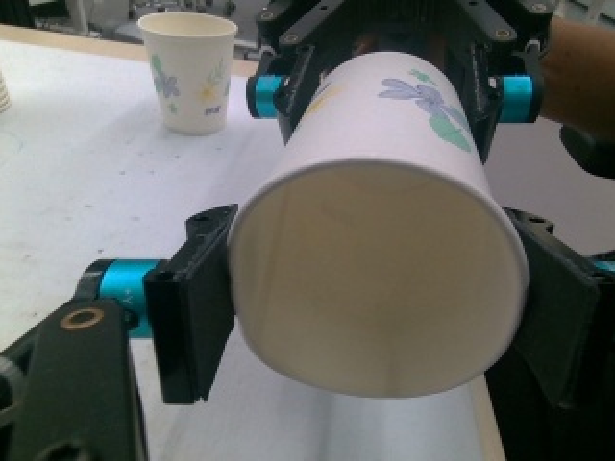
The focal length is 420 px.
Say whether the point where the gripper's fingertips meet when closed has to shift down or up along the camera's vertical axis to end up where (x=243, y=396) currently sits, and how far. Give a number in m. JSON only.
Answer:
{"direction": "down", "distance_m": 0.063}

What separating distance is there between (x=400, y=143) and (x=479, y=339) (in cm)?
4.3

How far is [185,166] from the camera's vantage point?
31.6cm

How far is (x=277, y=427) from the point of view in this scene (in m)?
0.168

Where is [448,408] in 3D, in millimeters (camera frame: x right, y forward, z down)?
(63, 181, 79)

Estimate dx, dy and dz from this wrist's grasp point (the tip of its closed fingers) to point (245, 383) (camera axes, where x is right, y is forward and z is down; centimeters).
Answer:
(-4.2, 6.9, 5.9)

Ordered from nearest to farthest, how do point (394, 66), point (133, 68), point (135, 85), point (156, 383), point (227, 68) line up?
point (394, 66) → point (156, 383) → point (227, 68) → point (135, 85) → point (133, 68)

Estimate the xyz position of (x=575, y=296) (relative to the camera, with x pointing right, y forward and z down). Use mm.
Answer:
(45, 68, 11)

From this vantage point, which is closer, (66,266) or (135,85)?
(66,266)

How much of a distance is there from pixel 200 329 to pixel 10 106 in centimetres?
38.3

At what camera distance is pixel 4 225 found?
0.805ft

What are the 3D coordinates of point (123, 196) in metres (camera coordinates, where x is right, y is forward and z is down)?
(-0.120, 0.278, -0.022)

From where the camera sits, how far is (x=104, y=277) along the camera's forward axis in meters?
0.082

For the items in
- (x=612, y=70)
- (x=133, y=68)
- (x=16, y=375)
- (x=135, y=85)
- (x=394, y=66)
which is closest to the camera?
(x=16, y=375)

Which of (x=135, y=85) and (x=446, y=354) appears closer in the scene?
(x=446, y=354)

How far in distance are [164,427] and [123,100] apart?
0.323 m

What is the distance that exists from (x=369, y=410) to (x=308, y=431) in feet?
0.092

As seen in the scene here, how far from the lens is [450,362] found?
0.086 meters

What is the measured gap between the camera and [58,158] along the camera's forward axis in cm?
30.5

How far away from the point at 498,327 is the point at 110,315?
0.071 metres

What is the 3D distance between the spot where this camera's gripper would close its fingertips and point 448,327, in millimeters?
34

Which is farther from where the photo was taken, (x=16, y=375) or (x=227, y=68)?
(x=227, y=68)

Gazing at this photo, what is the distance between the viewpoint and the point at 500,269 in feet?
0.253

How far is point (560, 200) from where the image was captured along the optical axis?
51.59 inches

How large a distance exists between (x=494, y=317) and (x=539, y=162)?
170.1 centimetres

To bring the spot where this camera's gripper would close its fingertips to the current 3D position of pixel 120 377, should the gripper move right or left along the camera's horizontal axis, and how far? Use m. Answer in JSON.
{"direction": "left", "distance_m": 0.040}

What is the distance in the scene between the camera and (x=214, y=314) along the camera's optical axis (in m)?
0.084
